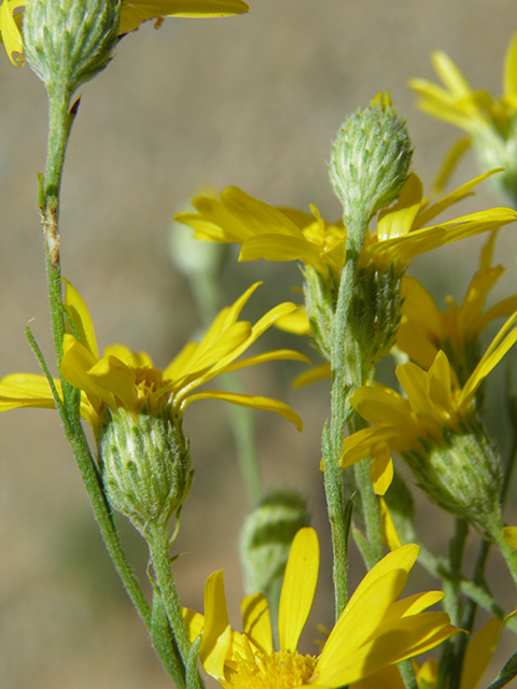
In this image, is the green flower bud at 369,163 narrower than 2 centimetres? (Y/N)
Y.

